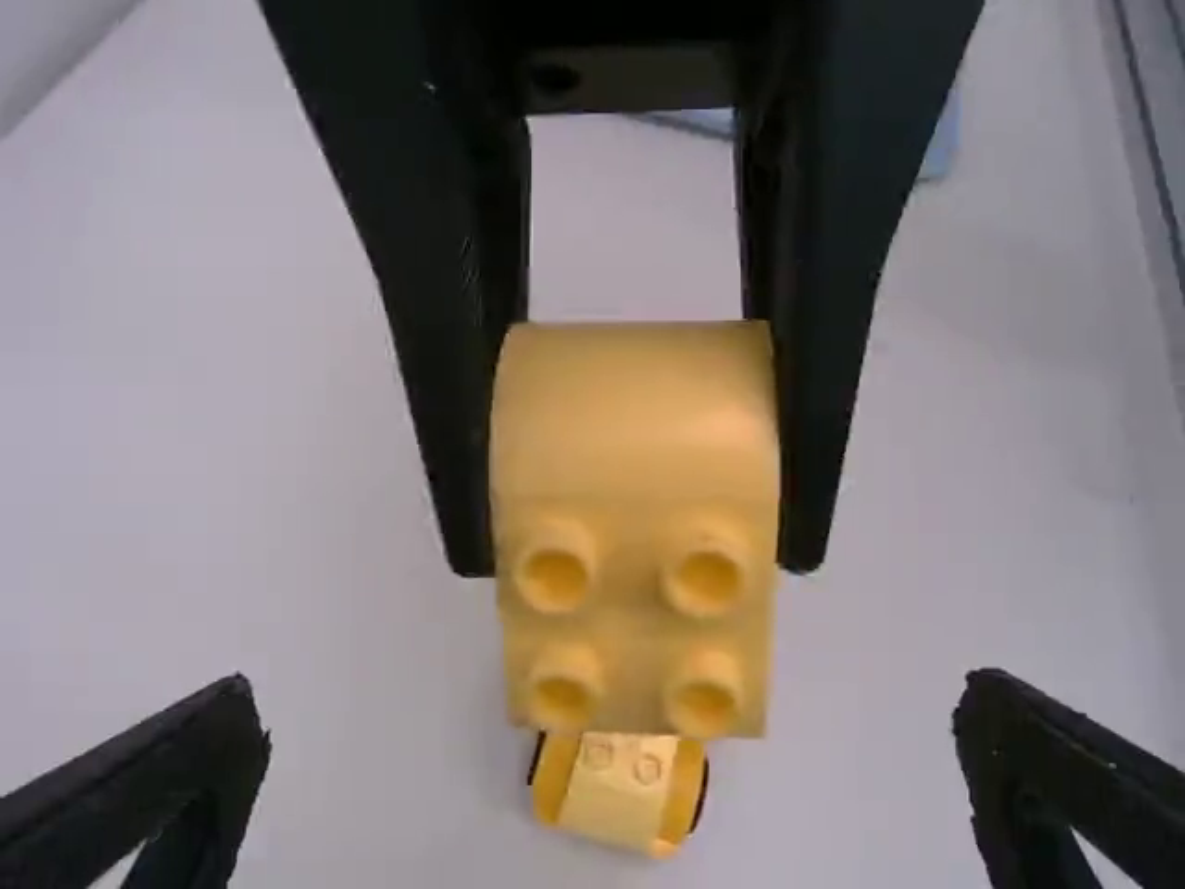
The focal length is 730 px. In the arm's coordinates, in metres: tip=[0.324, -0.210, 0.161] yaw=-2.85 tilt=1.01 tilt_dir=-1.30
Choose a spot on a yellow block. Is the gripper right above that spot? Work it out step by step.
Yellow block: pixel (634, 434)
Going straight down, the gripper lands at: (612, 713)
Gap right in the image ≈ 0.001 m
Gap up in the image ≈ 0.021 m
Image right, in the arm's axes = (cos(yaw), sin(yaw)) = (cos(-2.85), sin(-2.85)) = (-0.958, -0.287)
Image up, in the arm's axes = (-sin(yaw), cos(yaw)) = (0.287, -0.958)
Move = gap right · image right + gap up · image up = 0.001 · (-0.958, -0.287) + 0.021 · (0.287, -0.958) = (0.005, -0.020) m
Target = tip + move = (0.324, -0.210) + (0.005, -0.020) = (0.329, -0.230) m
Distance to move = √(0.005² + (-0.020)²) = 0.021 m
Lined up (within 0.02 m)? 0.021 ≥ 0.02, so no
